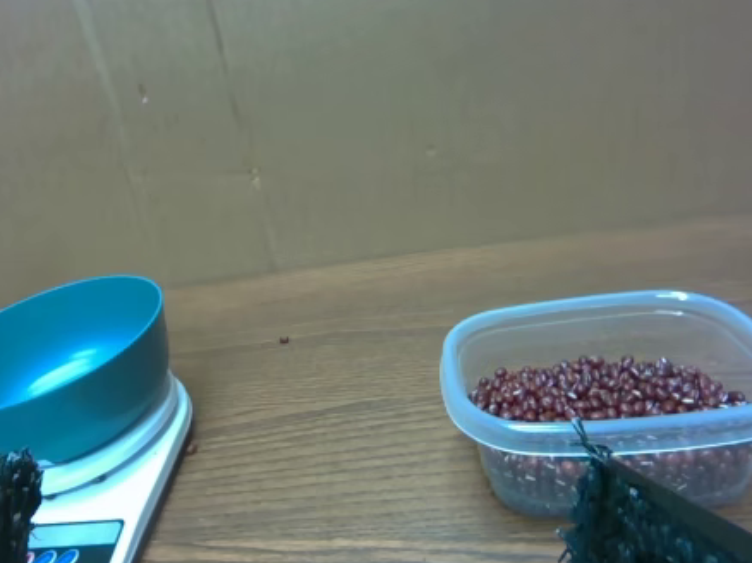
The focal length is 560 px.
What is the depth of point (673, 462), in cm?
24.3
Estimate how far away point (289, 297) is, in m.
0.592
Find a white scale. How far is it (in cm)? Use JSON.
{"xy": [103, 490], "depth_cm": 34.7}
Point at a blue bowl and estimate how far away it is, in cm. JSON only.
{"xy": [59, 388], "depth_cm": 31.2}
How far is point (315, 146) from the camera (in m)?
0.590
